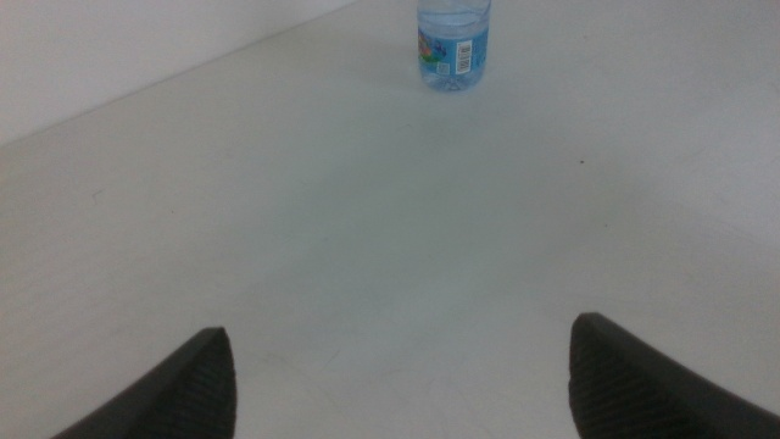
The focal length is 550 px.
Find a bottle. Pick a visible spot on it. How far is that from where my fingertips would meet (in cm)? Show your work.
Where the fingertips would meet: at (408, 362), depth ≈ 11.9 cm
Bottle: at (453, 43), depth ≈ 49.0 cm
Forward = object depth − fingertip depth = 49.0 − 11.9 = 37.1 cm
Right of the fingertips ≈ 5.3 cm
Down from the fingertips ≈ -18.7 cm
Distance = √(forward² + right² + down²) = √(37.1² + 5.3² + (-18.7)²) = 41.9 cm
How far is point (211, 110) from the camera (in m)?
0.571
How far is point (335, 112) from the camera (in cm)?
55.0
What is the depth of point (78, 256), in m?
0.455
